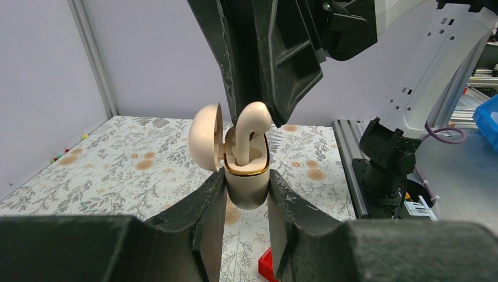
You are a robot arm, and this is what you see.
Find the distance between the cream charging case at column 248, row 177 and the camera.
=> 11.7 centimeters.
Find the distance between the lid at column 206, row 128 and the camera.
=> 11.4 centimeters.
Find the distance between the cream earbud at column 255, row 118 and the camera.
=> 10.8 centimeters.
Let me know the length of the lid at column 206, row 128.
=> 3.1 centimeters.
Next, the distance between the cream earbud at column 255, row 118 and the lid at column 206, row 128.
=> 2.3 centimeters.
